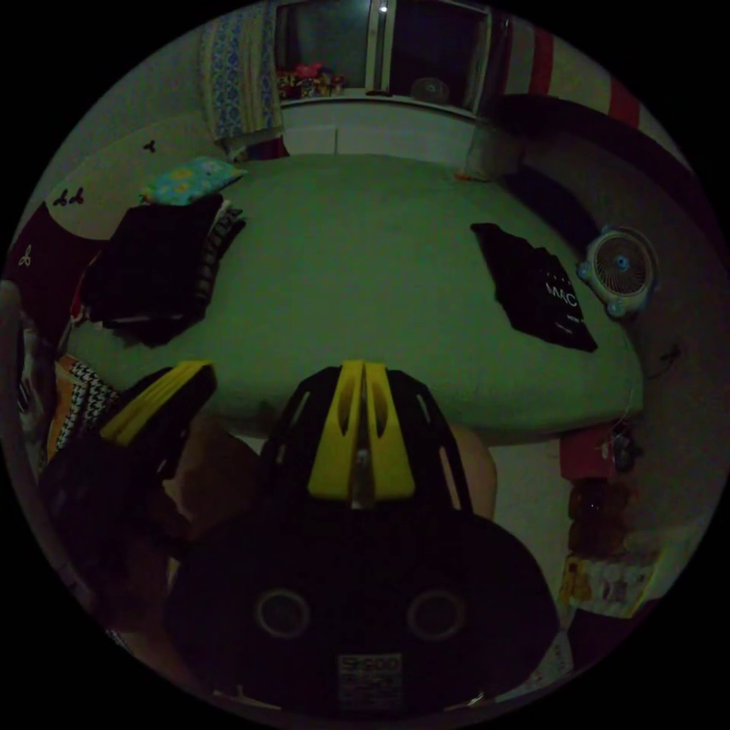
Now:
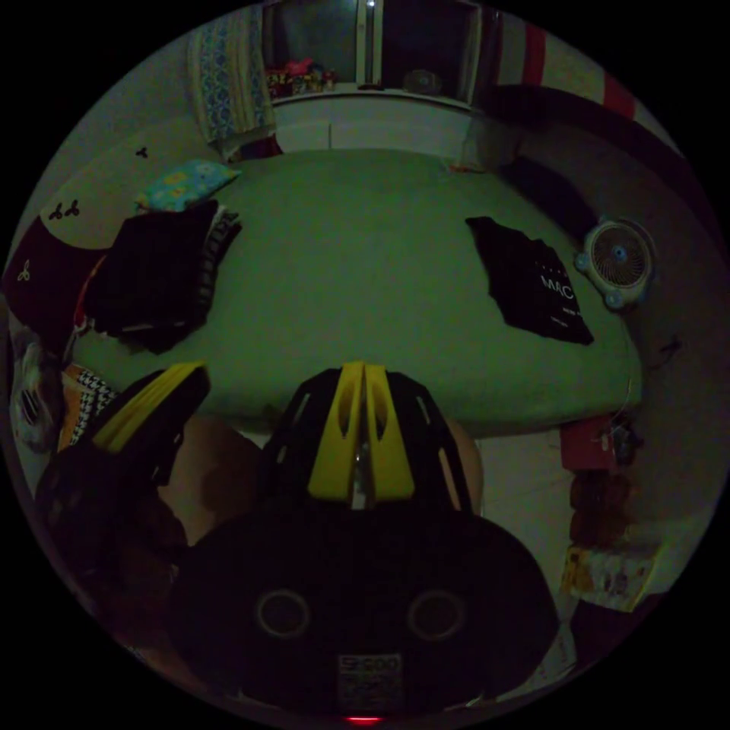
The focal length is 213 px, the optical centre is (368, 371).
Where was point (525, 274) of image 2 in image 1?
[530, 280]
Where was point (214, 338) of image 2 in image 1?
[212, 334]
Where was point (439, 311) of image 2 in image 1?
[445, 314]
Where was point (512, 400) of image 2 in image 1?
[517, 406]
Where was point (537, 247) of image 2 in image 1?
[540, 255]
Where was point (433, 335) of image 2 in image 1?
[439, 338]
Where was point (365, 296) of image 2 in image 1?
[370, 296]
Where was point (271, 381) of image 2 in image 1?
[269, 379]
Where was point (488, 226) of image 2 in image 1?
[493, 233]
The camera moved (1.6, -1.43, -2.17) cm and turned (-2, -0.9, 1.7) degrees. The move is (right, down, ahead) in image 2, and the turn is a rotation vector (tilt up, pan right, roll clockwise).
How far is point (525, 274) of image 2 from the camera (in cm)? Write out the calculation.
Match in image 1: (530, 280)
Lens distortion: too large to triangulate
Estimated depth ≈ 59.6 cm
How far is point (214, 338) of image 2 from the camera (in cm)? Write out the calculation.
Match in image 1: (212, 334)
Lens distortion: too large to triangulate
Estimated depth ≈ 53.8 cm
